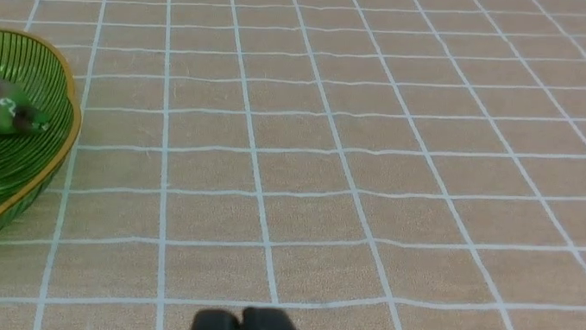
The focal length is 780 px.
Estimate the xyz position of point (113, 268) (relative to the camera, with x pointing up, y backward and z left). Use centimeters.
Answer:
(-4.5, -33.6, 7.8)

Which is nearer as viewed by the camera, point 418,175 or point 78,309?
point 78,309

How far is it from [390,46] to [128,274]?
28.8 cm

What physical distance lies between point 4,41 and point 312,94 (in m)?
0.185

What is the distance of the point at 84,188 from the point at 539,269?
8.57 inches

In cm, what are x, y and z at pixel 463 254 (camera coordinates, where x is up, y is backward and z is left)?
(-4.1, -37.0, -7.8)

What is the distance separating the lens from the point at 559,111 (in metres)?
0.491

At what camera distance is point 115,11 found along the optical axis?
0.560 m

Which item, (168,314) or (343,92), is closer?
(168,314)

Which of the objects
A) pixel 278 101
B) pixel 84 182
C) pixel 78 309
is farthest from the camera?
pixel 278 101

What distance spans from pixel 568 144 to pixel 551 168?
0.097 feet

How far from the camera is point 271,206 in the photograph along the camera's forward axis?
38.6cm

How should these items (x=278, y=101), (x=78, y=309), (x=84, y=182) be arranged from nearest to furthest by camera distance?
(x=78, y=309) → (x=84, y=182) → (x=278, y=101)

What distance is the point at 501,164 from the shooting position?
1.439 ft

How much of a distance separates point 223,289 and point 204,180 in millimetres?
80

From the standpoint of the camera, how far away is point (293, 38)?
54.9cm

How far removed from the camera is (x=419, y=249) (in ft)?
1.216

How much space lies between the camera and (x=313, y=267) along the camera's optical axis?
0.352 meters

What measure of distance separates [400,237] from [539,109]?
0.552ft

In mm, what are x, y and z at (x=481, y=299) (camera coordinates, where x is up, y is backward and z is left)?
(-58, -346, -80)

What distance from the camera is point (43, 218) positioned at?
1.179 ft

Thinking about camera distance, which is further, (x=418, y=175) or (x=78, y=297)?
(x=418, y=175)

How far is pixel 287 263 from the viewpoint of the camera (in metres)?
0.351
